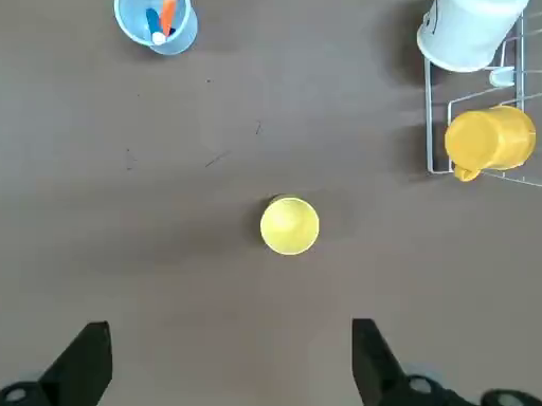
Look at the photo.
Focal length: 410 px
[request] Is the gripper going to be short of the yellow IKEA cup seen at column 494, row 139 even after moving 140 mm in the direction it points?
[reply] yep
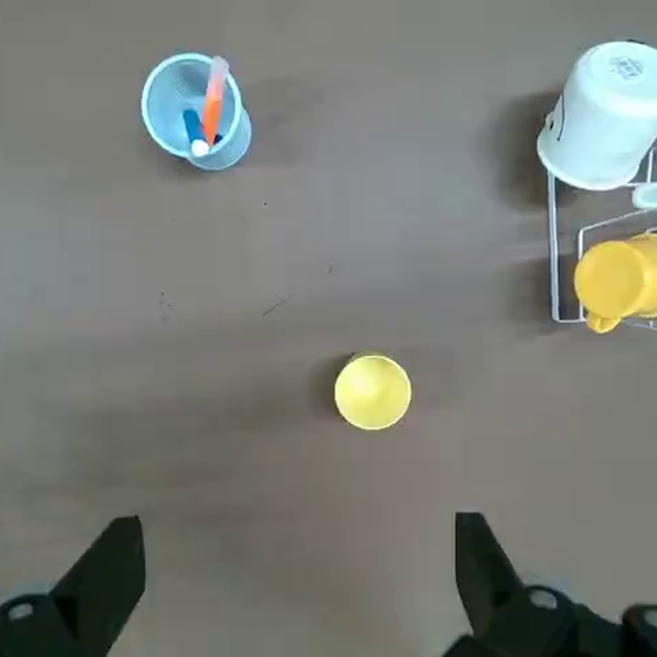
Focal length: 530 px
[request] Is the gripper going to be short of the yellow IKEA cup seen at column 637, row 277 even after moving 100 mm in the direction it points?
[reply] yep
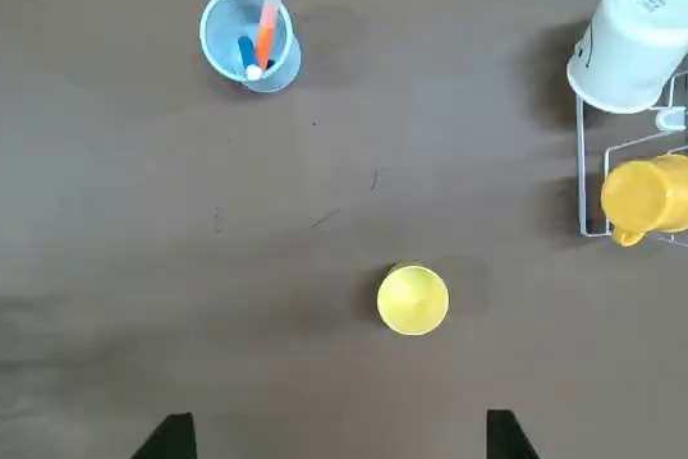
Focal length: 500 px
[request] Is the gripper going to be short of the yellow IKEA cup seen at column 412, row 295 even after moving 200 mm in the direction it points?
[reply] yep
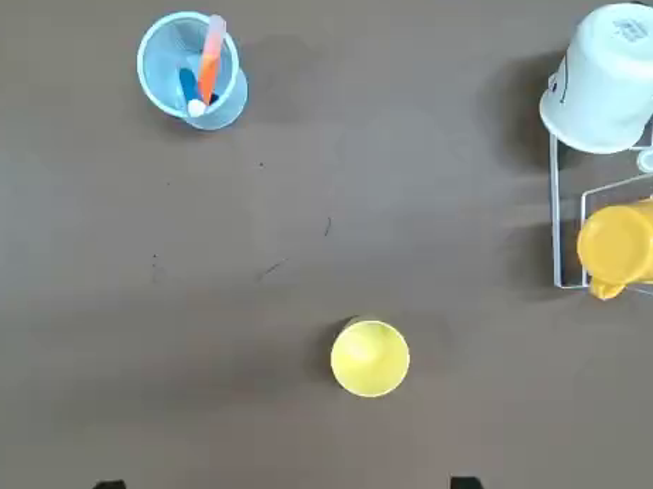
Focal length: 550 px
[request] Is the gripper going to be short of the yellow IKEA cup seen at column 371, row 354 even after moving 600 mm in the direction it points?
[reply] nope
